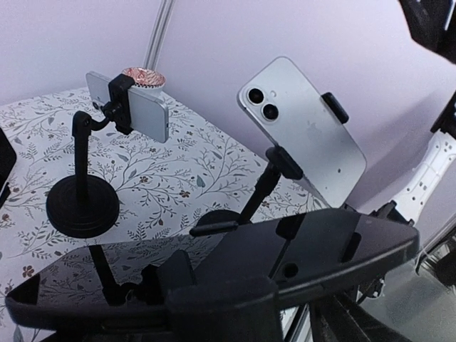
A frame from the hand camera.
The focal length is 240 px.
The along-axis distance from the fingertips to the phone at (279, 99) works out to 0.15 meters.
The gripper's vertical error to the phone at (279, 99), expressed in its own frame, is 0.05 meters up.
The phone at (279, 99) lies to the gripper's right.
